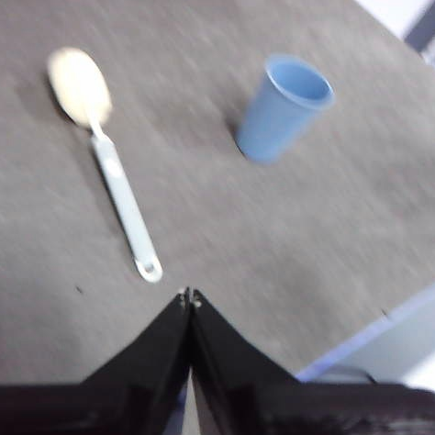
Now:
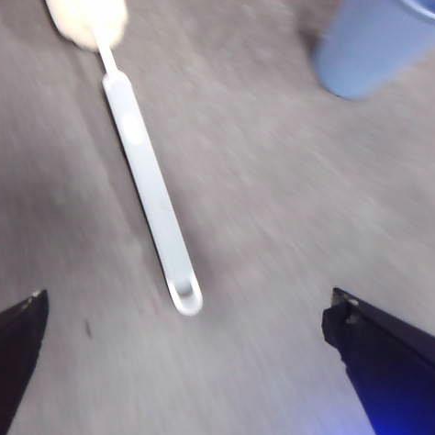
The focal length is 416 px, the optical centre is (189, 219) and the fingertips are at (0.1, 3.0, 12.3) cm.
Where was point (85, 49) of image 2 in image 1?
[81, 126]
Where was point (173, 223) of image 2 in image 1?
[141, 226]
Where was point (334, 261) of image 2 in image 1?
[254, 256]
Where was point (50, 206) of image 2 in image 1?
[52, 214]
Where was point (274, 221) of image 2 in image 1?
[212, 230]
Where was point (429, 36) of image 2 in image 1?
[302, 118]
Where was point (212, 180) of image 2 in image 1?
[168, 205]
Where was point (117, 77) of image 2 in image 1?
[103, 138]
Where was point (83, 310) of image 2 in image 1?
[76, 277]
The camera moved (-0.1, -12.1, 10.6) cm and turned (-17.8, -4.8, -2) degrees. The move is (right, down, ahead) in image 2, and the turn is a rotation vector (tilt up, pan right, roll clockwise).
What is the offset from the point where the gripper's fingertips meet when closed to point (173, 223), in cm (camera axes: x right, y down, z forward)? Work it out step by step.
In image 1: (141, 226)
Lens distortion: small
Corrected for the turn = (141, 226) rotated by (17.8, 4.8, 2) degrees = (177, 92)
Shift in y = 92 - 223 = -131 px
Pixels from centre = 92 - 219 = -127 px
Depth = (focal length * move down - pixels from centre * move ahead) / shift = (416 * (-12.1) - (-127) * 10.6) / (-131) = (-5033.6 - (-1346.2)) / (-131) = -3687.4 / (-131) = 28.1 cm
Right of the camera = (x - centre x) * depth / focal length = (173 - 189) * 28.1 / 416 = -1.1 cm
Down from the camera = (y - centre y) * depth / focal length = (223 - 219) * 28.1 / 416 = 0.3 cm
Offset = (right, down, depth) - fingertips = (-1.1, 0.3, 28.1) - (0.1, 3.0, 12.3) = (-1.2, -2.7, 15.8) cm
Between the fingers? no
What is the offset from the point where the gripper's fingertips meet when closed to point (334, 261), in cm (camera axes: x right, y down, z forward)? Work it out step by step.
In image 1: (254, 256)
Lens distortion: small
Corrected for the turn = (254, 256) rotated by (17.8, 4.8, 2) degrees = (293, 128)
Shift in y = 128 - 261 = -133 px
Pixels from centre = 128 - 219 = -91 px
Depth = (focal length * move down - pixels from centre * move ahead) / shift = (416 * (-12.1) - (-91) * 10.6) / (-133) = (-5033.6 - (-964.6)) / (-133) = -4069 / (-133) = 30.6 cm
Right of the camera = (x - centre x) * depth / focal length = (334 - 189) * 30.6 / 416 = 10.7 cm
Down from the camera = (y - centre y) * depth / focal length = (261 - 219) * 30.6 / 416 = 3.1 cm
Offset = (right, down, depth) - fingertips = (10.7, 3.1, 30.6) - (0.1, 3.0, 12.3) = (10.6, 0.1, 18.3) cm
Between the fingers? no
